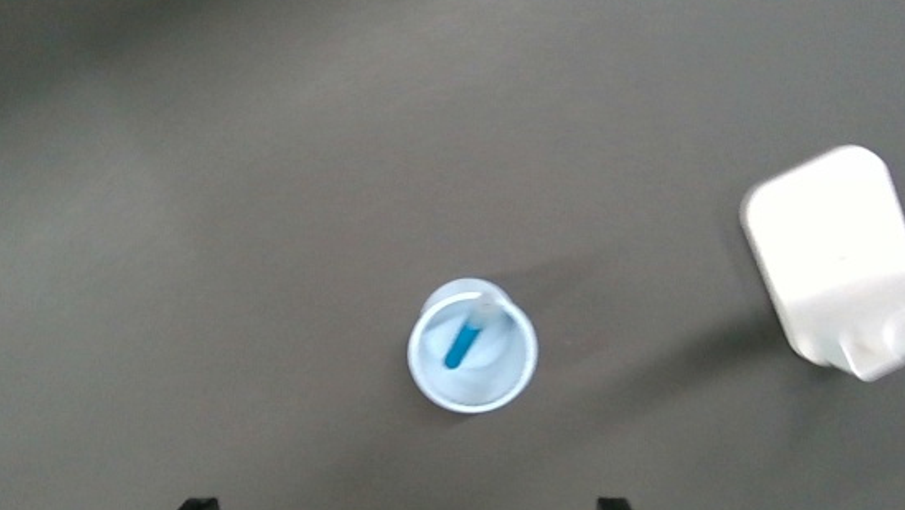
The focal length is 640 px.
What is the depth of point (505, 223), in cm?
54.4
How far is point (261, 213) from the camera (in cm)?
53.7
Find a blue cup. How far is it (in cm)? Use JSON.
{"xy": [510, 380], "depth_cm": 48.9}
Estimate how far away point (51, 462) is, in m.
0.572
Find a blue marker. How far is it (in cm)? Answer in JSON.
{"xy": [462, 345], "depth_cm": 53.4}
